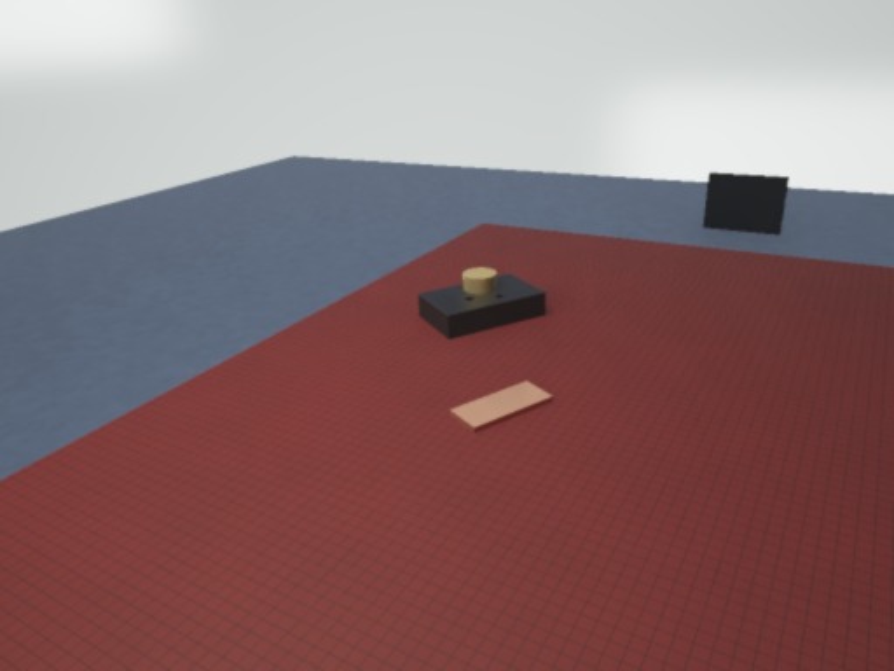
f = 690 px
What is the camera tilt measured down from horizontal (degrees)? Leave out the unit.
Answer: 24
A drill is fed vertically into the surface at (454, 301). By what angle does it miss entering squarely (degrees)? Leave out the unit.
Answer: 0
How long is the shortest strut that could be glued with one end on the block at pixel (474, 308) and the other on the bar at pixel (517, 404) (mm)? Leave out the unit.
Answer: 108
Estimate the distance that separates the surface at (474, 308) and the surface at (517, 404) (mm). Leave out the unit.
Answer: 142
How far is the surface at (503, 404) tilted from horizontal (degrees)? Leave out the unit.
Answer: 1
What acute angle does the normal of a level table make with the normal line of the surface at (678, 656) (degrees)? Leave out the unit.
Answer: 0
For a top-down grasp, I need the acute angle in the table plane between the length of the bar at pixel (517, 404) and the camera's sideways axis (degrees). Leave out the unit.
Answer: 33
